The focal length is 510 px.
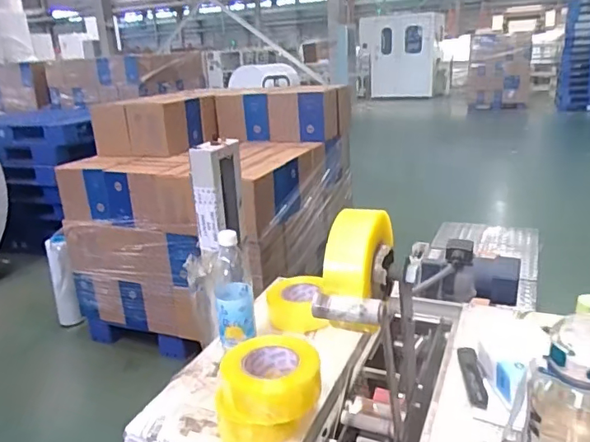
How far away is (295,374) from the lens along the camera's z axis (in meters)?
0.71

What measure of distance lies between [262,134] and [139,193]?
2.788 feet

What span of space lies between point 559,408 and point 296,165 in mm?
1905

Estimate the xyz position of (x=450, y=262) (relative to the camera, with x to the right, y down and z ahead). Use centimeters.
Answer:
(31.9, 8.5, 103.7)

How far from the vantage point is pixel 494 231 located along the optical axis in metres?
2.57

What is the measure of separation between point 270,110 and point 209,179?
197.4 cm

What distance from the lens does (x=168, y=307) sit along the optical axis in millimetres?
2496

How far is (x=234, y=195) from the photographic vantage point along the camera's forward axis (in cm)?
102.6

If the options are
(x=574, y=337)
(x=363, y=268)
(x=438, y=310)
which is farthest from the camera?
(x=438, y=310)

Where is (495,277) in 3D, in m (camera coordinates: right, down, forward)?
(0.410, 0.115, 1.034)

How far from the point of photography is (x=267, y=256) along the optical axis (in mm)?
2276

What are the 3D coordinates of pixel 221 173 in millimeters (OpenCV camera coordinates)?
(-140, -90, 961)

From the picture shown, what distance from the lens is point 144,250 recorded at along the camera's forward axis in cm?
242.2

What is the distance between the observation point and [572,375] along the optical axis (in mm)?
505

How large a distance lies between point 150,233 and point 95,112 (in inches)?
30.45

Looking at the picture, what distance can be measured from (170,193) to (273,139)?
0.87 metres

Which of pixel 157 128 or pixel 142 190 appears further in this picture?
pixel 157 128

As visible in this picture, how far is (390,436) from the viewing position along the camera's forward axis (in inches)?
27.68

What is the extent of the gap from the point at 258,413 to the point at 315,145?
82.49 inches

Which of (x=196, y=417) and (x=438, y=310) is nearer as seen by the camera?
(x=196, y=417)

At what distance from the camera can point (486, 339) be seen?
79.0 cm

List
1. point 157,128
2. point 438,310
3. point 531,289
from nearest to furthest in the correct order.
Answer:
point 438,310 < point 531,289 < point 157,128
